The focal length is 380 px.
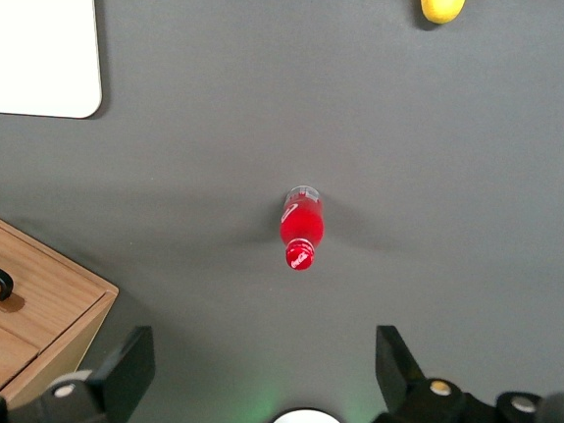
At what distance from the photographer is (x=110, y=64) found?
1.643ft

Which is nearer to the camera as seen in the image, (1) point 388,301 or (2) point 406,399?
(2) point 406,399

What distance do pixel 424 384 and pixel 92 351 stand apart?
69.0 cm

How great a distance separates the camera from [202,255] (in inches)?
22.90

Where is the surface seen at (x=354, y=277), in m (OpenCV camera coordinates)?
(0.110, 0.100, 0.577)

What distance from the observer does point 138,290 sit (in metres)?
0.609

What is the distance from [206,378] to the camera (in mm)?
654

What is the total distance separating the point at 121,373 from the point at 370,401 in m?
0.634

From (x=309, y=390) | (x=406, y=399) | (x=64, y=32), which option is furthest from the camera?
(x=309, y=390)

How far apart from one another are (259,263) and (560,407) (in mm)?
504

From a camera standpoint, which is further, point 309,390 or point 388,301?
point 309,390

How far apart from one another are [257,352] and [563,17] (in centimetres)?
63.5

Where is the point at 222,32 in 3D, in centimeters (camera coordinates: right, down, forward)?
(-7.7, -23.0, 48.0)

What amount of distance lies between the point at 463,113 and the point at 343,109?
0.158m

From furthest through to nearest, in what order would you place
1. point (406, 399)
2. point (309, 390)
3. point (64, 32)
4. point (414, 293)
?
point (309, 390), point (414, 293), point (64, 32), point (406, 399)

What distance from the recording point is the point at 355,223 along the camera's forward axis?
550 mm

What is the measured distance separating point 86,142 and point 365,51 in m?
0.405

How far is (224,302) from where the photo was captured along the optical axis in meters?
0.605

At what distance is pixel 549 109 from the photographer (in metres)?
0.485

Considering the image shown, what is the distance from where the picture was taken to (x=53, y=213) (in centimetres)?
57.5

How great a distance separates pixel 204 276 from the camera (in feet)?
1.944

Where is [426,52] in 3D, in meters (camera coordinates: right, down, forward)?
(0.183, -0.203, 0.473)
